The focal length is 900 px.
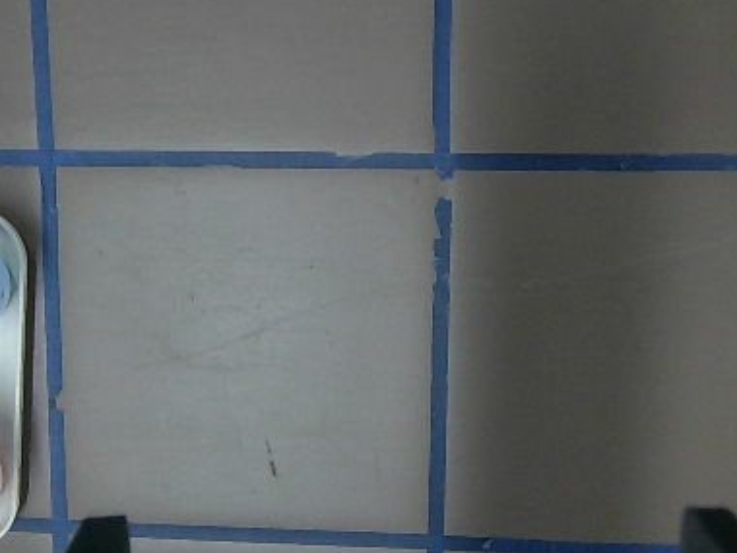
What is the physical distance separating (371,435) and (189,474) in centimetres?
11.9

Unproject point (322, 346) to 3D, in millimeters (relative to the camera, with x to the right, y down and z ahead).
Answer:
(-28, 42, 555)

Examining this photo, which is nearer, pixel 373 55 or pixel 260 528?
pixel 373 55

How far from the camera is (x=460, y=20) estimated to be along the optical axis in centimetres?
51.0

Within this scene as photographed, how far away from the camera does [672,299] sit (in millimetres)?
541

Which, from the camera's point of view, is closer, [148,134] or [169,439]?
[148,134]

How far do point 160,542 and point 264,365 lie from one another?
0.138 meters

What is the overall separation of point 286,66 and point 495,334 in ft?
0.666

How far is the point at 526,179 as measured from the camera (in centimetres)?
52.9

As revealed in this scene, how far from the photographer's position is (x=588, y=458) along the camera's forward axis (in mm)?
564

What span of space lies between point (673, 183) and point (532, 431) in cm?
17.1

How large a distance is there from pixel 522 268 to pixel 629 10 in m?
0.160

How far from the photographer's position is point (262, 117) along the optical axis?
0.526m

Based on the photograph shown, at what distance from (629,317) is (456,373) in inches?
4.23

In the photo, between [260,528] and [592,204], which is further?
[260,528]

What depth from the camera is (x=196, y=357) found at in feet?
1.837

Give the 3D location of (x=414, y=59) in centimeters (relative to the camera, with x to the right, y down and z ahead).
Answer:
(2.7, -12.6, 51.6)

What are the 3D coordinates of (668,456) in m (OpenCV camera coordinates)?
(0.181, 0.108, 0.562)

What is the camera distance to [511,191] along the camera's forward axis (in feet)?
1.740

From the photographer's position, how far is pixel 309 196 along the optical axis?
1.757 ft

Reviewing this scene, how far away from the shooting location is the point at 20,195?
0.541m
